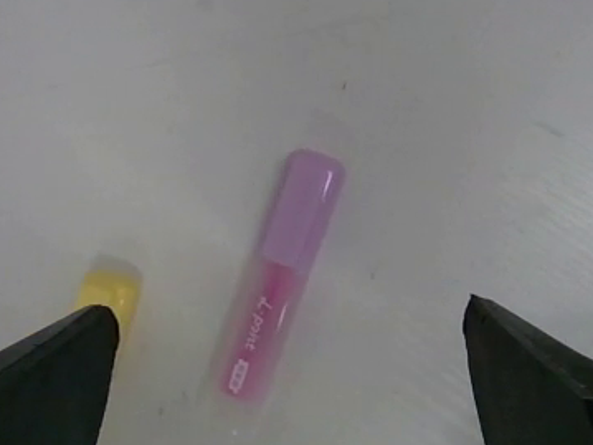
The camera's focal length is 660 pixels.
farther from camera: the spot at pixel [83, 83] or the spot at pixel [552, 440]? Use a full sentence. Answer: Between the spot at pixel [83, 83] and the spot at pixel [552, 440], the more distant from the lens is the spot at pixel [83, 83].
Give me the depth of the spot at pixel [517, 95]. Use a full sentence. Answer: Relative to the camera, the spot at pixel [517, 95] sits at a depth of 0.251 meters.
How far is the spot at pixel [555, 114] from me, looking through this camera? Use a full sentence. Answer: Relative to the camera, the spot at pixel [555, 114] sits at a depth of 0.248 meters.
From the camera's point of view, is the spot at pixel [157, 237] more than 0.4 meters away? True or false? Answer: false
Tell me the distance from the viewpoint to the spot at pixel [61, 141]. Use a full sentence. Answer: By my estimate, the spot at pixel [61, 141] is 0.282 meters from the camera.
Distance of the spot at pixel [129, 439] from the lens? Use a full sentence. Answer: The distance from the camera to the spot at pixel [129, 439] is 0.268 meters.
